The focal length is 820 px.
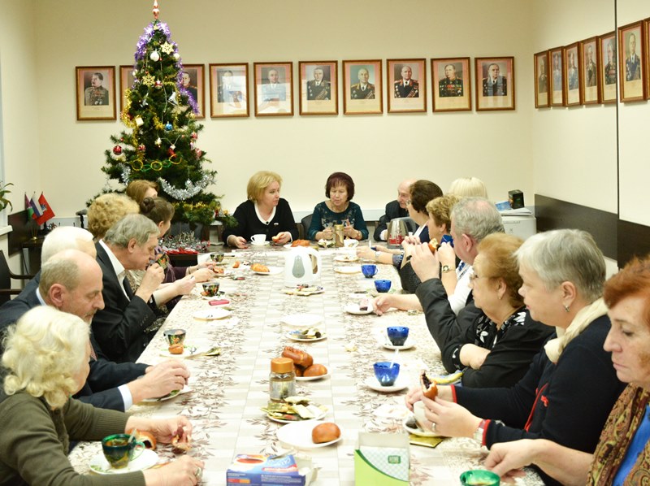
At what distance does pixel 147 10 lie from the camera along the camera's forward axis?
8.37 meters

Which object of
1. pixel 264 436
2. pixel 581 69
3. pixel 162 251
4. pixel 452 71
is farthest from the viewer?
pixel 452 71

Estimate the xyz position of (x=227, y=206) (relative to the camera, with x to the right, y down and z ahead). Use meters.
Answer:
(-1.02, -0.38, 8.54)

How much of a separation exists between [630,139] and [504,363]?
12.6ft

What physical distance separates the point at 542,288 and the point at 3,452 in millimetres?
1518

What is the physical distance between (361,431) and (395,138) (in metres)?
6.43

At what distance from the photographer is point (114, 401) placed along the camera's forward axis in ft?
8.51

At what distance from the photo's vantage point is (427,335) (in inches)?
138

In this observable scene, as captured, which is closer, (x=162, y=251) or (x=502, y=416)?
(x=502, y=416)

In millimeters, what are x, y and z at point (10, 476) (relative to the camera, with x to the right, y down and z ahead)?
(-791, 587, 2066)

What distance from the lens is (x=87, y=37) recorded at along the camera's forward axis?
8.38 m

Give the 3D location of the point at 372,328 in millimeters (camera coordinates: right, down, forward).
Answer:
(208, 374, 3592)

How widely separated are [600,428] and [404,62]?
6.72m

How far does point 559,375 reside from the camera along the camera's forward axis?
2.18 meters

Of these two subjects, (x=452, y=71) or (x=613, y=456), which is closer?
(x=613, y=456)

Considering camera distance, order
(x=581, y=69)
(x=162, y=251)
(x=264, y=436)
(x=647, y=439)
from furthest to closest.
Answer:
(x=581, y=69), (x=162, y=251), (x=264, y=436), (x=647, y=439)

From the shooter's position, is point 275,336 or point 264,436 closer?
point 264,436

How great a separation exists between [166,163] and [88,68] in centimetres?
200

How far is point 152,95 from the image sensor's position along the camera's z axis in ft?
23.4

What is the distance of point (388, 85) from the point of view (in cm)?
850

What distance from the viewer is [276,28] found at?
839 cm

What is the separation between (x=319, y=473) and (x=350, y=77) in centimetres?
682

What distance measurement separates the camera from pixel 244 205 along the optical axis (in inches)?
282
